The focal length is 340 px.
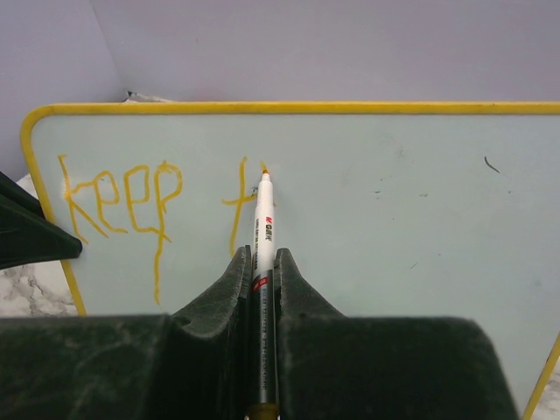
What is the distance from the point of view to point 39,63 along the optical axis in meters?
0.561

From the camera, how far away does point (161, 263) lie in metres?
0.230

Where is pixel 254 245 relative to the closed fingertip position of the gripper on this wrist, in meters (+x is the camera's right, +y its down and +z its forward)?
(-0.007, -0.005, 0.001)

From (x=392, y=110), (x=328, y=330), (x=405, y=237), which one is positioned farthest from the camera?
(x=405, y=237)

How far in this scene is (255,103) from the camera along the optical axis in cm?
18.2

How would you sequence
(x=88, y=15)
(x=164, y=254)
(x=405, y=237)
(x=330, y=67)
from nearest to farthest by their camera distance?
1. (x=405, y=237)
2. (x=164, y=254)
3. (x=330, y=67)
4. (x=88, y=15)

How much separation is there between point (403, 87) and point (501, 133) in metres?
0.334

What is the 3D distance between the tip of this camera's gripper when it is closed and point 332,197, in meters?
0.067

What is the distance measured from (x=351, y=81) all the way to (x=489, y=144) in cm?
36.2

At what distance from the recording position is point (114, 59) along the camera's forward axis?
0.681 meters

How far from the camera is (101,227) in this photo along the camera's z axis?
221mm

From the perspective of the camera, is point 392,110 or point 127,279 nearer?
point 392,110

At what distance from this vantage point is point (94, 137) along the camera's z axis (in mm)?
196

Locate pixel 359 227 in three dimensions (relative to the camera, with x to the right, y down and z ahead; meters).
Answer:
(0.046, 0.009, 0.206)

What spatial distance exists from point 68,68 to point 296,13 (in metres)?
0.425

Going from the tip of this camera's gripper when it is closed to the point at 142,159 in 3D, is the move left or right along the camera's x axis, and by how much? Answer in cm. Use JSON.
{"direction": "left", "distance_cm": 7.6}

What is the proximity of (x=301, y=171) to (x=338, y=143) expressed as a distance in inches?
0.99

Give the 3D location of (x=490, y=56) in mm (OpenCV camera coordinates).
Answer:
(249, -188, 407)

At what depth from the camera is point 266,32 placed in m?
0.507

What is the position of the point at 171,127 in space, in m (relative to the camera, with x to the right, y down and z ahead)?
(-0.062, -0.048, 0.190)

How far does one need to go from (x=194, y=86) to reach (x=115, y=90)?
19.6cm

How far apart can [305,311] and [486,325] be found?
208 mm

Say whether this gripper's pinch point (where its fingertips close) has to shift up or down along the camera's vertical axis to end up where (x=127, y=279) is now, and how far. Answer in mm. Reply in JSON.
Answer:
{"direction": "down", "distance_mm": 27}

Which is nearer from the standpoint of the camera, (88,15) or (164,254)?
(164,254)

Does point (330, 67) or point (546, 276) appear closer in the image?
point (546, 276)

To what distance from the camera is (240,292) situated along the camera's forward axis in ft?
0.308

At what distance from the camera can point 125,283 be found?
239 millimetres
